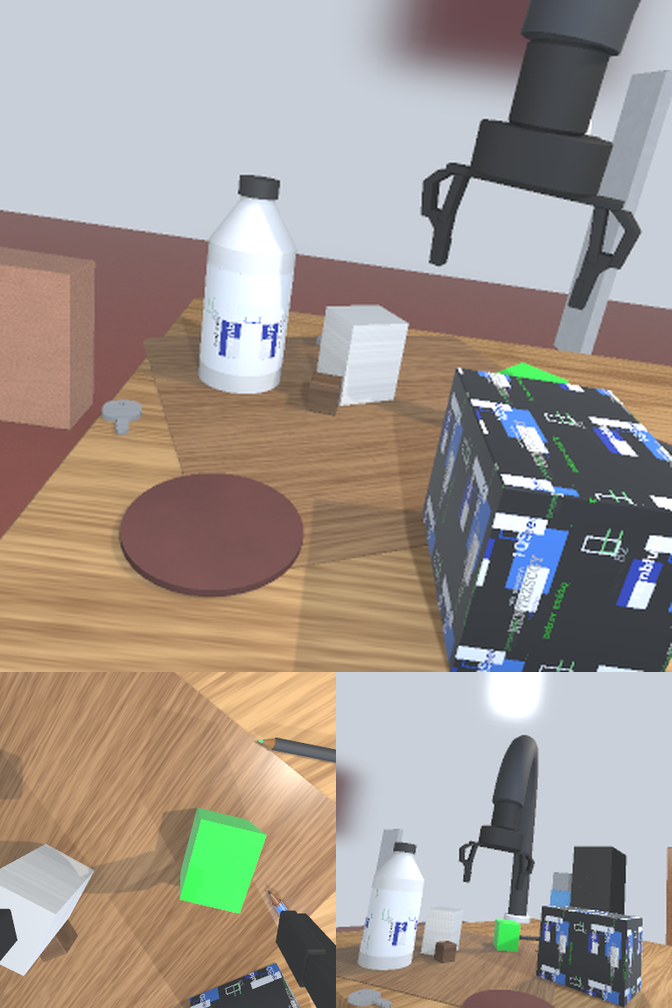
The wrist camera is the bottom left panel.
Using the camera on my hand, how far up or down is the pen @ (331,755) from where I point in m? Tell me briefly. 0.059 m up in the tool frame.
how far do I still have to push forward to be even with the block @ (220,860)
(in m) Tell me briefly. 0.064 m from the fingertips.
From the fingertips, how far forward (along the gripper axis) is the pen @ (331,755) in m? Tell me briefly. That'd be 0.104 m.
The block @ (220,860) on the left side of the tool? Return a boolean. False
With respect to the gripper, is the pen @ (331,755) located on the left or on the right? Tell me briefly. Hmm, right.
